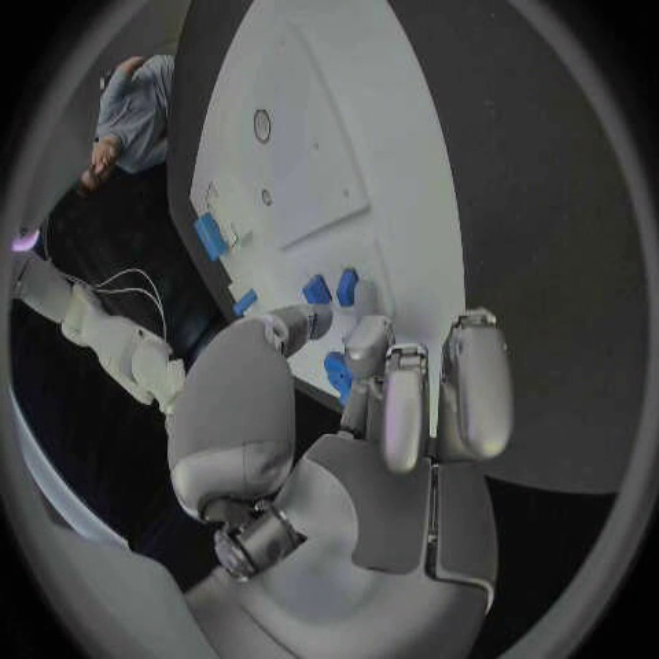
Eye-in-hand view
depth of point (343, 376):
22.7 centimetres
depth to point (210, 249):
24.5 centimetres
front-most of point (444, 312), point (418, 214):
point (418, 214)
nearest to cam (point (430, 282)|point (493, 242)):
point (493, 242)
